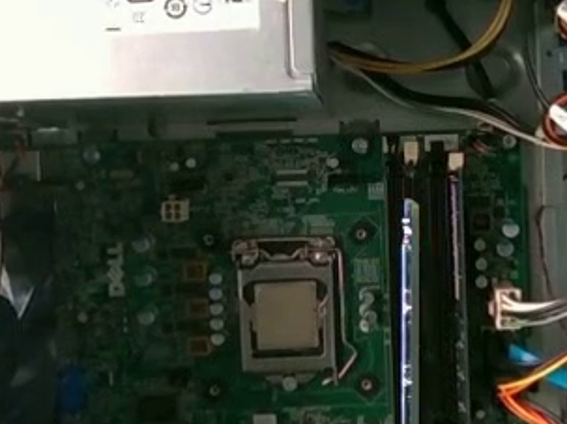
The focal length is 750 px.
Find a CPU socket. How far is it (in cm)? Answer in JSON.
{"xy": [287, 277], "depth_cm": 36.1}
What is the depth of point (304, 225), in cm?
36.6
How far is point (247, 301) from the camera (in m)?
0.360
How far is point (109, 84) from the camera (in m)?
0.222
